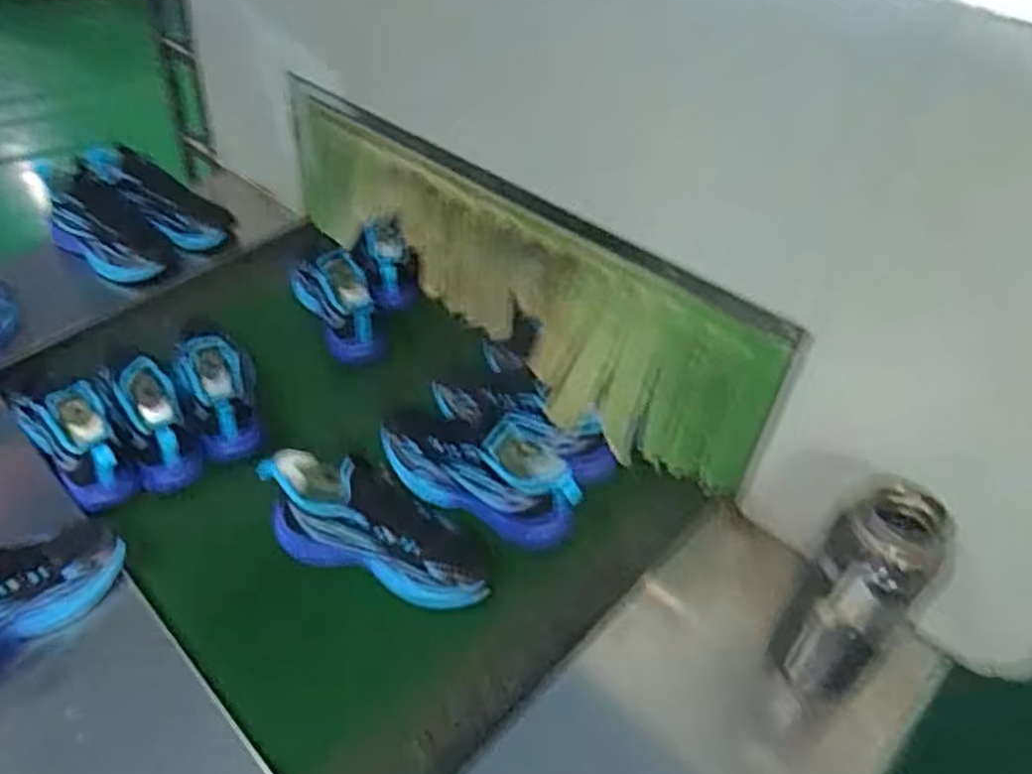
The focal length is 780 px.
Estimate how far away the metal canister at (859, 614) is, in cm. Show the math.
Opposite edges: (944, 506), (790, 718)
Actual size ≈ 22.6 cm
Size in pixels = √((944 − 790)² + (718 − 506)²) = 262 px
Depth = focal length × actual size ÷ size in pixels = 780 × 22.6 ÷ 262 = 67.3 cm
